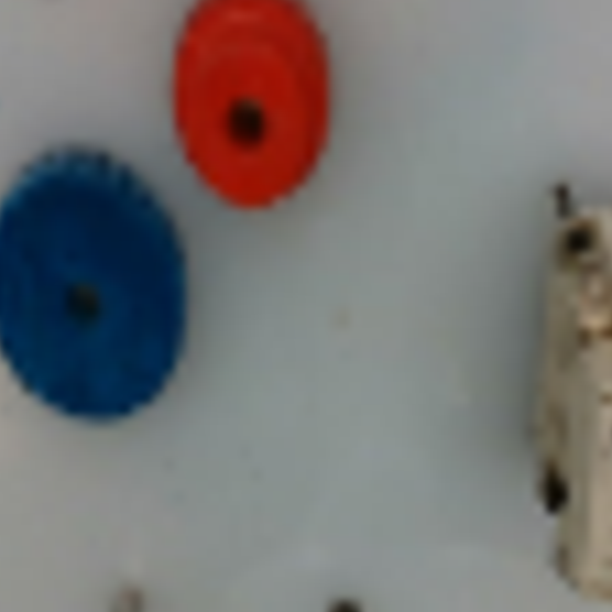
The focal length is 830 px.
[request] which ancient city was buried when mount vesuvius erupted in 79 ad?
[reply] pompeii was buried by the eruption, along with nearby herculaneum.
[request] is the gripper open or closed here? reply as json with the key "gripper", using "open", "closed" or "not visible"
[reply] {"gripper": "not visible"}
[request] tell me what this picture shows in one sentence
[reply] a blurry view of a pale grey surface with a blue gear and a red round piece on the left and part of a beige blocky object at the right edge.
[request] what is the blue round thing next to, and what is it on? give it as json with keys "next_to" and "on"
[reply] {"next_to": "red round piece with a hole", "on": "pale grey surface"}
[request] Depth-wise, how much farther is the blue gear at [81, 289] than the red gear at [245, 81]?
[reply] About 4.0cm.
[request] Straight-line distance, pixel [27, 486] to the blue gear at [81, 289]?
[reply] About 9.8cm.
